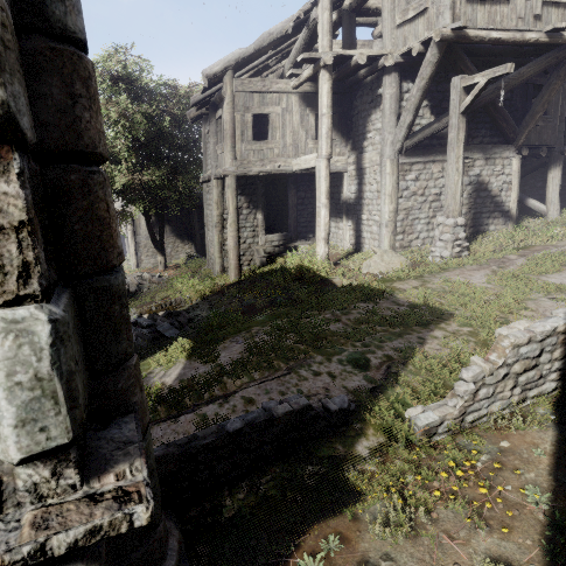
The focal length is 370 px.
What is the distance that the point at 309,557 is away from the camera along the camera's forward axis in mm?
3218

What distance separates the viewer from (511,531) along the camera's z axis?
129 inches

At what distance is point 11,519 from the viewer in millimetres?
1542

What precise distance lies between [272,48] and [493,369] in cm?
1296

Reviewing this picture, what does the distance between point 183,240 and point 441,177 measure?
74.0 ft

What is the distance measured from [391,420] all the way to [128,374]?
10.5ft

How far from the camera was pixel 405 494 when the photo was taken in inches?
142

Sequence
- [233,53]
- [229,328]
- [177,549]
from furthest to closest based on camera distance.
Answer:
1. [233,53]
2. [229,328]
3. [177,549]

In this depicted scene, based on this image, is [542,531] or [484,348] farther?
[484,348]

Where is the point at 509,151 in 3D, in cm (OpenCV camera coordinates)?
(773, -455, 1358)

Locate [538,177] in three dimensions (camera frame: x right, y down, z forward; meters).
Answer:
(12.74, -5.28, 19.94)

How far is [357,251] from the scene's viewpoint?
47.6ft

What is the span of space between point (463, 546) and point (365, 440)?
1.24 metres

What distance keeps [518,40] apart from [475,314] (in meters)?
8.40

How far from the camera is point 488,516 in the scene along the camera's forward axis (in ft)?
11.2

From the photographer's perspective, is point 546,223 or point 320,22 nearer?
point 320,22

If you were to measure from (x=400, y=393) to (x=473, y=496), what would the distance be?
4.47 ft

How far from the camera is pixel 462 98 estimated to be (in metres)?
10.0

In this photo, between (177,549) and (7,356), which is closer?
(7,356)

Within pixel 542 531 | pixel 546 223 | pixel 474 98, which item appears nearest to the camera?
pixel 542 531

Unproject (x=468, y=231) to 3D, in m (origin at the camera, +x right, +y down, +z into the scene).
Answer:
(6.49, -1.81, 13.80)

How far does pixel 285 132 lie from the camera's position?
45.0ft

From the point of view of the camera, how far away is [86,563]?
69.0 inches
